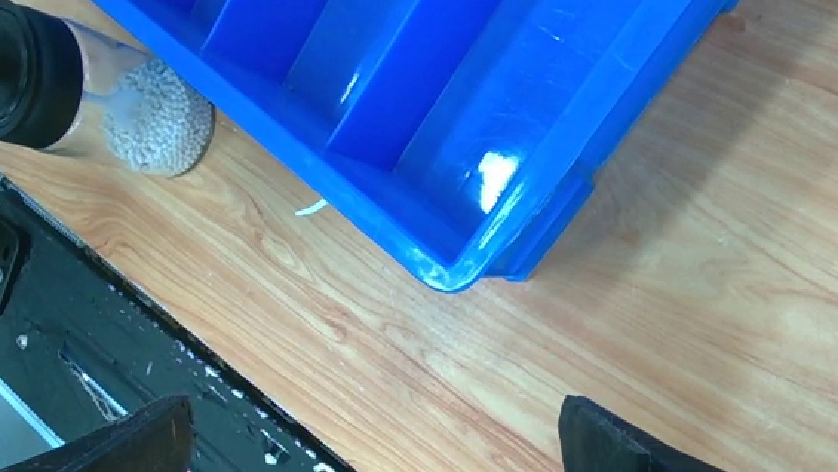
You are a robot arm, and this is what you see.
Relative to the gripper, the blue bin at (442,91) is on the right.
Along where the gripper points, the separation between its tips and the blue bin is 19.7 cm.
